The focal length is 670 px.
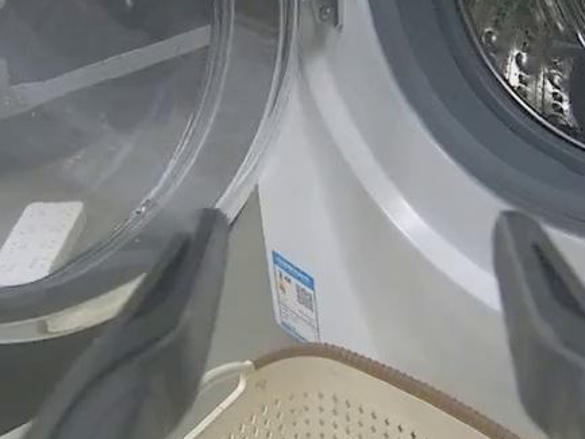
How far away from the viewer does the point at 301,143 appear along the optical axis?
0.588 m

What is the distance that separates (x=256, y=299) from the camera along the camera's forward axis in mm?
859

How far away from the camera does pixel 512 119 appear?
497mm

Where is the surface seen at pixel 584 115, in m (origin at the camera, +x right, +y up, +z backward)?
(0.265, 0.095, -0.580)

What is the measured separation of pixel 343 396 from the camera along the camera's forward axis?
0.587m

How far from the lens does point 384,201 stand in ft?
1.770

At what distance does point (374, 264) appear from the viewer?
1.903 ft

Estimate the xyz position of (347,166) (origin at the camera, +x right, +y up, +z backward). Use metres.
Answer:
(0.046, 0.044, -0.549)

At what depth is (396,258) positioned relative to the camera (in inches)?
21.71

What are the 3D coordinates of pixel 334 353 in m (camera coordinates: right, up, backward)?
(0.036, -0.114, -0.572)

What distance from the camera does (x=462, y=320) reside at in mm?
520

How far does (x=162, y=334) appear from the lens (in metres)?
0.086
